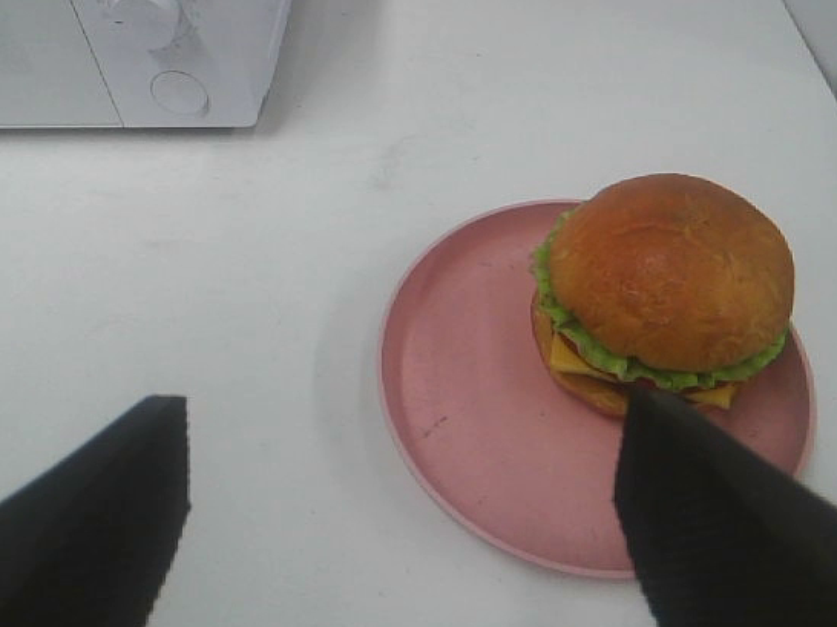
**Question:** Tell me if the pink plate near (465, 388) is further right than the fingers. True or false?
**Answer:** true

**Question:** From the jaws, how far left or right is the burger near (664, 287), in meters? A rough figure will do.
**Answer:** 0.11 right

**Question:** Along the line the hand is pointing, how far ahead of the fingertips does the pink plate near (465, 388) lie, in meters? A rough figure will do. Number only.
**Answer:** 0.24

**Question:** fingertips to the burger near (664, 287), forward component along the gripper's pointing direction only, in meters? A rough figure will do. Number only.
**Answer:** 0.19

